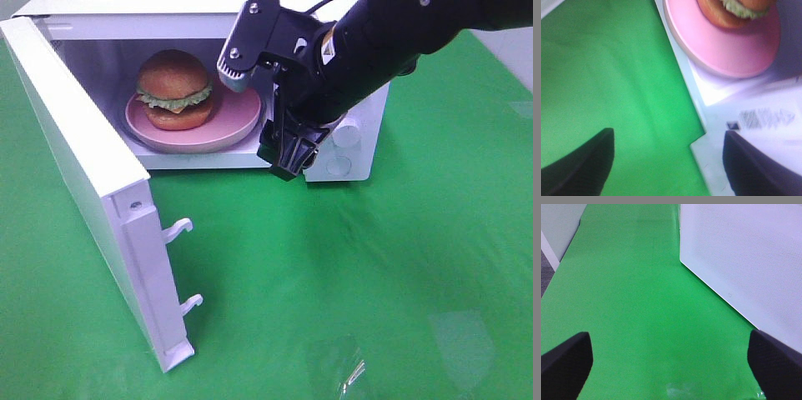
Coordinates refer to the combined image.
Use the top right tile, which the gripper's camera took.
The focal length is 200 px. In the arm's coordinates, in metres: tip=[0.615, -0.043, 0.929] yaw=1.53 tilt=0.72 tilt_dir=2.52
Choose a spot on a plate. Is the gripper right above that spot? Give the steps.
Plate: pixel (729, 48)
Spot straight below the gripper: (612, 138)
Gap right in the image ≈ 0.149 m
Gap up in the image ≈ 0.131 m
Image right, in the arm's axes = (cos(yaw), sin(yaw)) = (cos(1.53), sin(1.53)) = (0.041, 0.999)
Image up, in the arm's axes = (-sin(yaw), cos(yaw)) = (-0.999, 0.041)
Move = gap right × image right + gap up × image up = 0.149 × (0.041, 0.999) + 0.131 × (-0.999, 0.041) = (-0.125, 0.154) m
New position = tip + move = (0.615, -0.043) + (-0.125, 0.154) = (0.490, 0.111) m
Length of the move = √((-0.125)² + 0.154²) = 0.198 m
Lined up (within 0.02 m)? 0.198 ≥ 0.02, so no
